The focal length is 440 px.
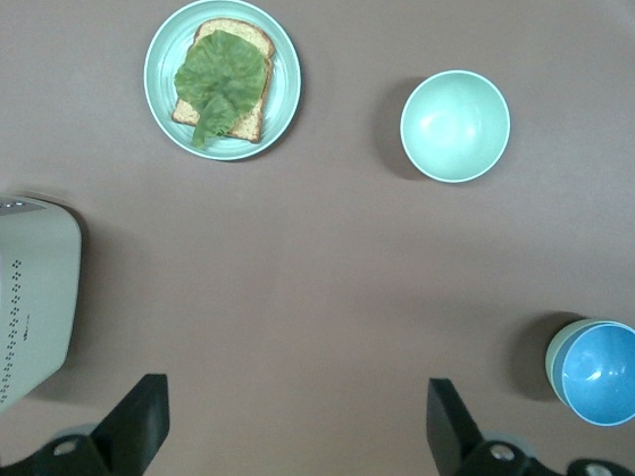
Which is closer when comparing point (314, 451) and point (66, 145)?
point (66, 145)

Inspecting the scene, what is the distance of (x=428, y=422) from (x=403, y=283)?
480 millimetres

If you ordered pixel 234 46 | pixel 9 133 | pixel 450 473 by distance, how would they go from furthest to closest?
pixel 9 133 > pixel 234 46 > pixel 450 473

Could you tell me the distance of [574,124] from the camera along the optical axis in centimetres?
58.4

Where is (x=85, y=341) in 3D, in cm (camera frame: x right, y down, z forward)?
(-33.5, 14.9, 63.9)

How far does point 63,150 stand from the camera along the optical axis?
1.963 feet

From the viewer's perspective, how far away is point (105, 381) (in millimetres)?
648

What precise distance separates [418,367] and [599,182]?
1.185 feet

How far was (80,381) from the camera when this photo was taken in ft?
2.13

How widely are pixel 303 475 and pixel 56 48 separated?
0.69 m

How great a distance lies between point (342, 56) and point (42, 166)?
1.417 ft

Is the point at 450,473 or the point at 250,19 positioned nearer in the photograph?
the point at 450,473

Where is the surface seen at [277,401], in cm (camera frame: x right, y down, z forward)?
(-5.8, 24.0, 64.8)

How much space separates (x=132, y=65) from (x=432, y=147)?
41.0cm

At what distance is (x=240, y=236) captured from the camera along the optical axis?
2.012 ft

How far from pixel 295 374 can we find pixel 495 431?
311 millimetres

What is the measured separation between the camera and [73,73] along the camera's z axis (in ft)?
1.91

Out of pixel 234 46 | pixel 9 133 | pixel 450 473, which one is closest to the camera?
pixel 450 473

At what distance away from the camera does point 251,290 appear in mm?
624

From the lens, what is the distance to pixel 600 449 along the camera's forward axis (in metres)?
0.65

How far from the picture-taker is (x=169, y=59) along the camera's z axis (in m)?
0.57

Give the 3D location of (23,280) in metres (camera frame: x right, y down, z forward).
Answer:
(-0.324, 0.046, 0.488)
